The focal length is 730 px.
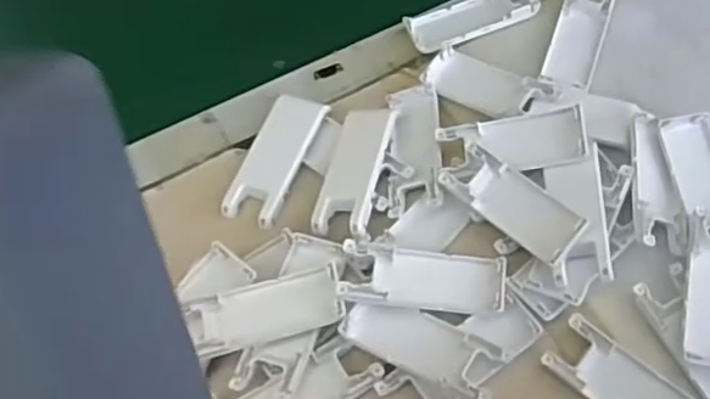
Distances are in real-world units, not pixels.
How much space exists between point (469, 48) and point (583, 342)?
248mm

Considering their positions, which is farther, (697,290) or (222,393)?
(222,393)

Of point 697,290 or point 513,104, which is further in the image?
point 513,104

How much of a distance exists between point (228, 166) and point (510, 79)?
0.22 meters

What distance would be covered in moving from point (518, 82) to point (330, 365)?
0.24m

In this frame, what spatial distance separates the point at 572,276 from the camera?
454 millimetres

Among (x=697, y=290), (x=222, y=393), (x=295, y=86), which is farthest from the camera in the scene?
(x=295, y=86)

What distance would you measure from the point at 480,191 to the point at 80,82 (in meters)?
0.34

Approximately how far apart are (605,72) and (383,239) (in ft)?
0.70

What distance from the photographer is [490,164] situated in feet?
1.60

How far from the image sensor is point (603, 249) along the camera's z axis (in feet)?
1.45

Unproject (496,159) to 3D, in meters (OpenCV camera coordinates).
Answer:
(0.097, -0.027, 0.488)

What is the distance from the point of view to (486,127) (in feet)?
1.65

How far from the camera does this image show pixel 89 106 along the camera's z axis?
0.604ft

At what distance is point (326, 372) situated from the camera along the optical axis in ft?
1.54

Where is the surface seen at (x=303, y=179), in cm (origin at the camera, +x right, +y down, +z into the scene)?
(-3.3, -1.4, 55.0)

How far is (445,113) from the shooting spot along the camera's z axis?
1.805 ft

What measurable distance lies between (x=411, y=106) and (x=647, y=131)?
175 mm

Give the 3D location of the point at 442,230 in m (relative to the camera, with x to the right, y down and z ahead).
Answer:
(0.062, 0.021, 0.497)

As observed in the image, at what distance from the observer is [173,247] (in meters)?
0.54

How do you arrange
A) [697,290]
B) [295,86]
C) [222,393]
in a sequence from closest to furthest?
[697,290]
[222,393]
[295,86]

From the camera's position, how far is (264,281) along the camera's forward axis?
0.49 meters
